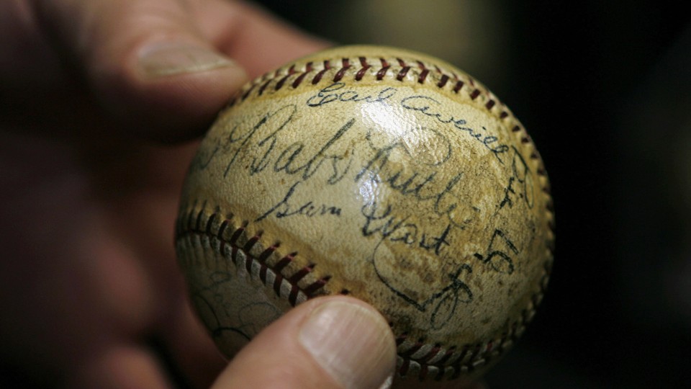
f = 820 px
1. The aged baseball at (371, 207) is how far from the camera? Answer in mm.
155 mm.
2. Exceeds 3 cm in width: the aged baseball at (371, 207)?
Yes.
